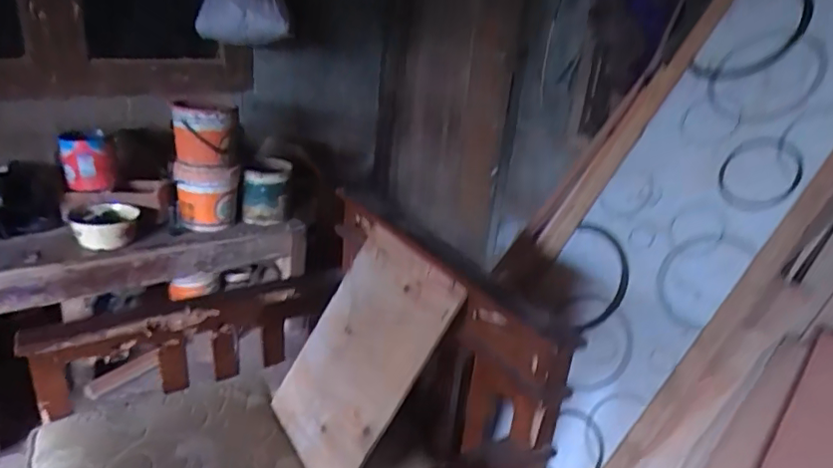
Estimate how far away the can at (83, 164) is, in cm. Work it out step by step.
Endpoints: (86, 131), (86, 192)
Physical span: about 17.9 cm
Apparent span = 192 - 131 = 61 px
Focal length: about 560 px
Distance = focal length * physical span / apparent span = 560 * 17.9 / 61 = 164.3 cm
